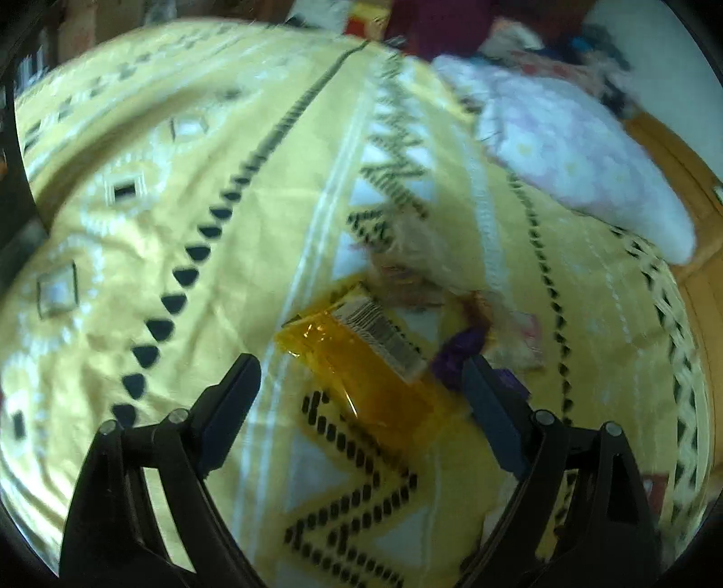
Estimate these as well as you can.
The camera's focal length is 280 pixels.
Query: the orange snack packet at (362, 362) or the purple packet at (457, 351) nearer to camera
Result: orange snack packet
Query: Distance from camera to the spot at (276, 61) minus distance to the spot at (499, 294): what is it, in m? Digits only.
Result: 0.113
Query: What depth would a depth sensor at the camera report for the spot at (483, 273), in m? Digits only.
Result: 0.244
